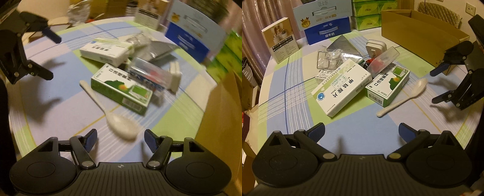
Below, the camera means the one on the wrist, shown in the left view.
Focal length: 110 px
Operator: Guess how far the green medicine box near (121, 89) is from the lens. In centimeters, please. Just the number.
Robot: 20.1
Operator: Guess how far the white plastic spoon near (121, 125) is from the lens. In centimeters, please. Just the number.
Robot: 18.3
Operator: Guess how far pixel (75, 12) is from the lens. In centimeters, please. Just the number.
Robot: 78.4
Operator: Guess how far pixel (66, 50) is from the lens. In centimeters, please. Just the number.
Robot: 28.0
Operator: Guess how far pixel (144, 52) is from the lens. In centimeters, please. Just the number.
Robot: 28.0
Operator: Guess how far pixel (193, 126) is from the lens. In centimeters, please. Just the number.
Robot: 22.8
